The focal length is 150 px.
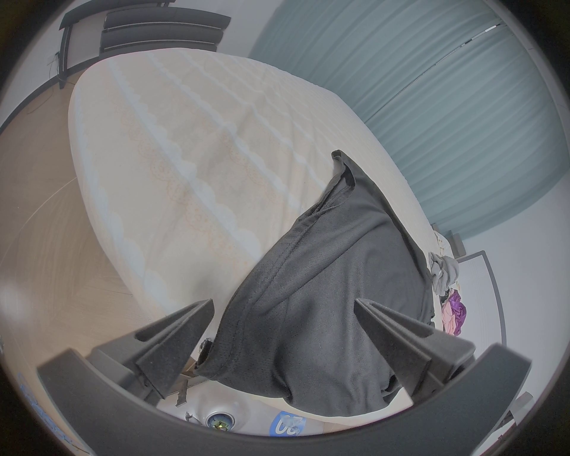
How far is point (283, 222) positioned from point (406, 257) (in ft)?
1.175

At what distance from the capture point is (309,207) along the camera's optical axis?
0.602ft

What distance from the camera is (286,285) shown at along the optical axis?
12.6 cm

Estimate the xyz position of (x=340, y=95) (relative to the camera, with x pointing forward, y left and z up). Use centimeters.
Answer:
(114.0, -53.6, 127.3)

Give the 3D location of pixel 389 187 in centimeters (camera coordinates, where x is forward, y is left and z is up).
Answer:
(47.8, -37.6, 14.6)

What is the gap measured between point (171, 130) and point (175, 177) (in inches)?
2.42

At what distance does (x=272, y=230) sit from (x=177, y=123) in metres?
0.155

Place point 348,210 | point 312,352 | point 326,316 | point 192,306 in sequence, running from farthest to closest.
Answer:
point 348,210, point 326,316, point 312,352, point 192,306

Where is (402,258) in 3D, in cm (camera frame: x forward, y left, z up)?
(29.9, -27.2, -7.1)

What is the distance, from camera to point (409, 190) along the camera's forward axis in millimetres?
891

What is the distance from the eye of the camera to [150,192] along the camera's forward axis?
95 millimetres

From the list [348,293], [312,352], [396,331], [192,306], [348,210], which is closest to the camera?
[396,331]

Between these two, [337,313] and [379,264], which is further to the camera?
[379,264]

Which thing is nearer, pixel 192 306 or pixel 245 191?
pixel 192 306

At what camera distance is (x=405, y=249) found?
332 millimetres

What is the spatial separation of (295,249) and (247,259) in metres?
0.047

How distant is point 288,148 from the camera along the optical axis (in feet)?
0.684

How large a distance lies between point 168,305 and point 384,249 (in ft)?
1.048

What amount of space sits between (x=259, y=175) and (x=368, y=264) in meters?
0.194

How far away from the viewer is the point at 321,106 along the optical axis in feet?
1.457

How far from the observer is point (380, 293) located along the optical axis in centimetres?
20.1

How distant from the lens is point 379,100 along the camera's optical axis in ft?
3.249

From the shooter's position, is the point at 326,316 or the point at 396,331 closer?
the point at 396,331
